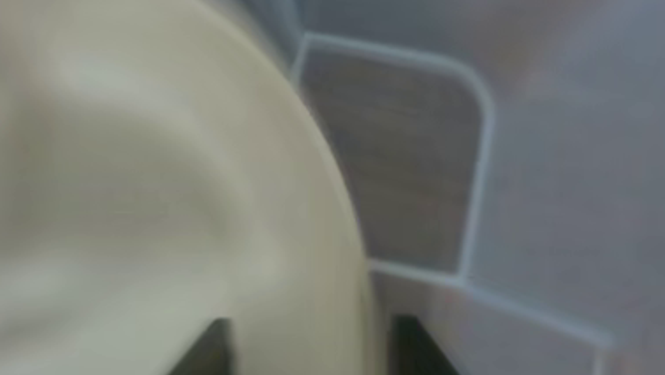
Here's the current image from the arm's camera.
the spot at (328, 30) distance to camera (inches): 8
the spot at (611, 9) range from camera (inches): 8
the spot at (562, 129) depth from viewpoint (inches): 8
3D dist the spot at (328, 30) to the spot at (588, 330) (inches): 5
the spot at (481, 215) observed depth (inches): 8
